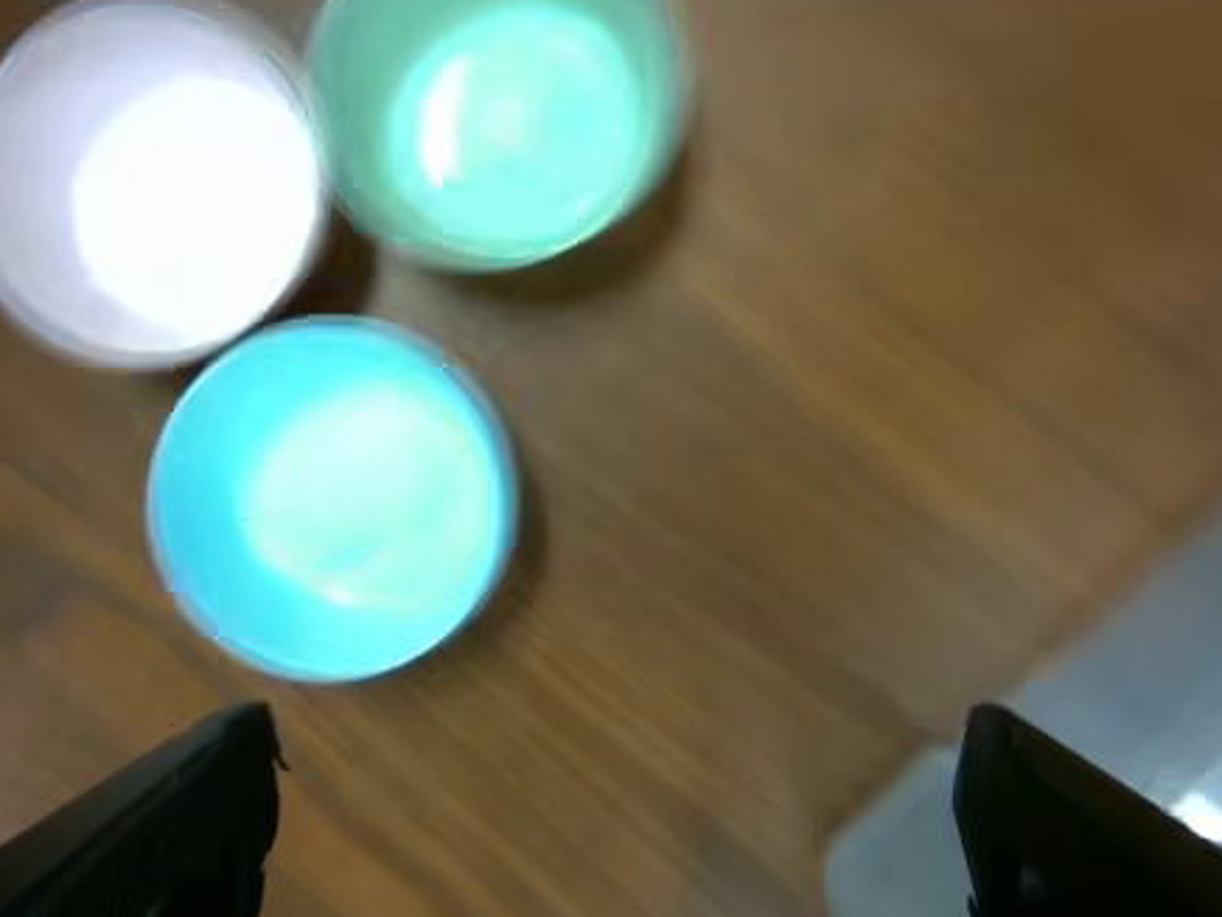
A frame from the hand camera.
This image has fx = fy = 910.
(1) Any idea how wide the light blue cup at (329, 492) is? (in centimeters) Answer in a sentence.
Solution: The true width of the light blue cup at (329, 492) is 13.2 cm.
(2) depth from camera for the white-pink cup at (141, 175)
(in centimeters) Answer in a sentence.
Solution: The white-pink cup at (141, 175) is at a depth of 34.0 cm.
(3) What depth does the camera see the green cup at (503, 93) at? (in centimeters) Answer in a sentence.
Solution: The green cup at (503, 93) is at a depth of 34.2 cm.
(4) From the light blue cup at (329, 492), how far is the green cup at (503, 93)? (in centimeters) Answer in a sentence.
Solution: The green cup at (503, 93) lies at a distance from the light blue cup at (329, 492) of about 16.4 cm.
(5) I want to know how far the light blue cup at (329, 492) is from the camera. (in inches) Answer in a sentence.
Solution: The light blue cup at (329, 492) appears at a camera distance of 13.6 in.
